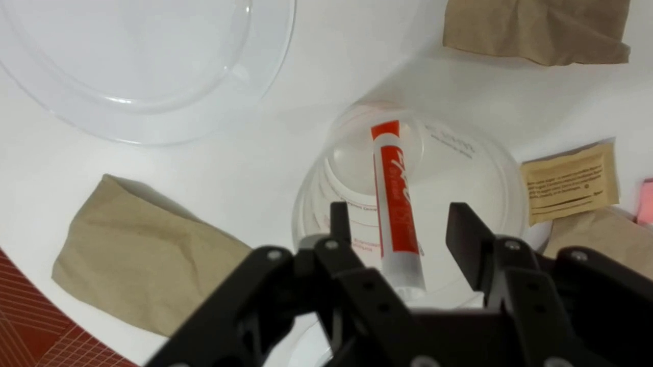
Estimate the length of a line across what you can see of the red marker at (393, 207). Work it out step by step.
Real span ≈ 1.7 cm
Edges: (377, 210), (410, 205)
Span in pixels = √((410 − 377)² + (210 − 205)²) = 33 px
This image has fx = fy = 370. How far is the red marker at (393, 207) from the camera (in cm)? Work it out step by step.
Distance from the camera = focal length × real span ÷ span in pixels = 370 × 1.7 ÷ 33 = 19.1 cm
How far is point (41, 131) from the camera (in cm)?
23.5
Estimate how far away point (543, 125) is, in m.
0.243
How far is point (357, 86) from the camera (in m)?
0.230
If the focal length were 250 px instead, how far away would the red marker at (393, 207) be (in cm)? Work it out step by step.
Distance from the camera = focal length × real span ÷ span in pixels = 250 × 1.7 ÷ 33 = 12.9 cm
